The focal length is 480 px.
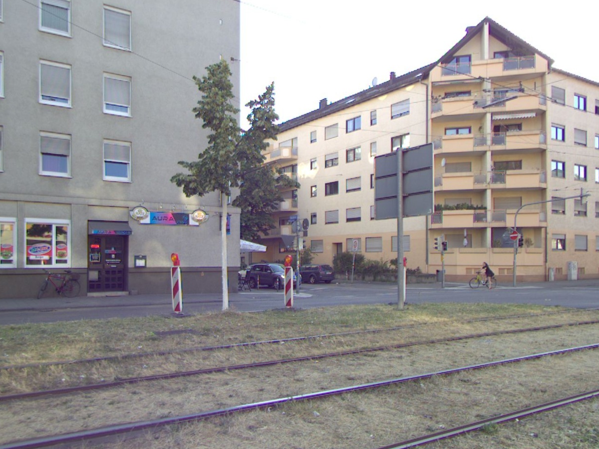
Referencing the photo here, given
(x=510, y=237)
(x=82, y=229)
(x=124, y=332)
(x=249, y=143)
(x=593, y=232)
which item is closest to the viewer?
(x=124, y=332)

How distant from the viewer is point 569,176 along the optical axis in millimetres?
42718

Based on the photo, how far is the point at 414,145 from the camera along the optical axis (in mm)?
13664

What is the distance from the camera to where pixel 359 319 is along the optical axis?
1058cm

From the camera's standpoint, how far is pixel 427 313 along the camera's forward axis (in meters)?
12.0

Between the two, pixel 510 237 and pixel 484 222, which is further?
pixel 484 222

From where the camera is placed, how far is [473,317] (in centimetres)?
1157

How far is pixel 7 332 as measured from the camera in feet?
24.8

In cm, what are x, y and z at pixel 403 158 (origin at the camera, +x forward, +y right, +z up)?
(1389, 279, 172)

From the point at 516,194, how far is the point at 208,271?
28.0 metres

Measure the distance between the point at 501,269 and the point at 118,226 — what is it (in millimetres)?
29524

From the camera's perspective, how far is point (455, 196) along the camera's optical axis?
41008 millimetres

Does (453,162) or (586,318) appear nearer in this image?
(586,318)

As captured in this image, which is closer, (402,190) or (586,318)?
(586,318)

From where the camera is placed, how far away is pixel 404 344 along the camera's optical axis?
314 inches

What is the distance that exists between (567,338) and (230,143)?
22.9 feet

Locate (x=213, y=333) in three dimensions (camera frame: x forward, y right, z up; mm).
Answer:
(8542, -1551, -1889)

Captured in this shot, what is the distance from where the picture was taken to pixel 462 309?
12.8 metres

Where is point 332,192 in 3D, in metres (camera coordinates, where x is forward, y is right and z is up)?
(49.23, 3.16, 3.02)

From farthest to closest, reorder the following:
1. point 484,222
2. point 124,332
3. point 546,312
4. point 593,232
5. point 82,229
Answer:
point 593,232
point 484,222
point 82,229
point 546,312
point 124,332

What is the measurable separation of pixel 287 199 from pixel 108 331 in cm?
4533

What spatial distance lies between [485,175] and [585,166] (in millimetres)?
11419

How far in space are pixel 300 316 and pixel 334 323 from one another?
1.07 m
